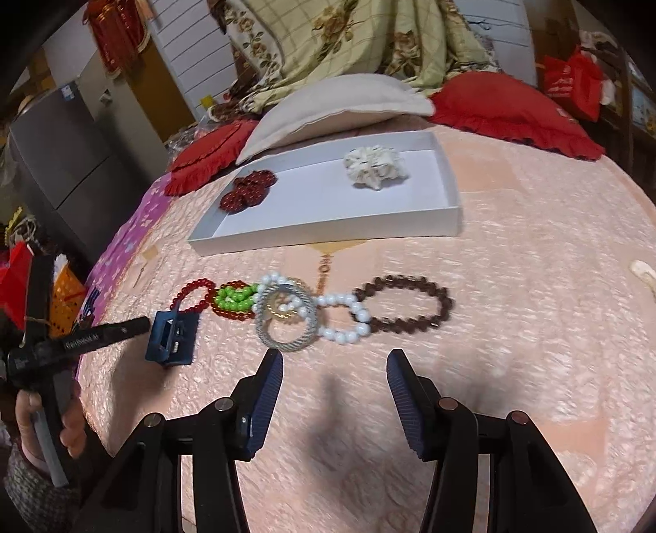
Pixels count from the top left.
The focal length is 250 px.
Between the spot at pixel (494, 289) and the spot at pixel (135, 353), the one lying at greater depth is the spot at pixel (135, 353).
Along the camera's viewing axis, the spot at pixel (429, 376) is 152 millimeters out.
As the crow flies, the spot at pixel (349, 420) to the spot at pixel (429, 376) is 60 millimeters.
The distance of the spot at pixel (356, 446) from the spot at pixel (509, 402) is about 104 millimeters.
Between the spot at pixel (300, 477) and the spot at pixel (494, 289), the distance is 199 millimeters.
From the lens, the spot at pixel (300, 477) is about 133 millimeters away.
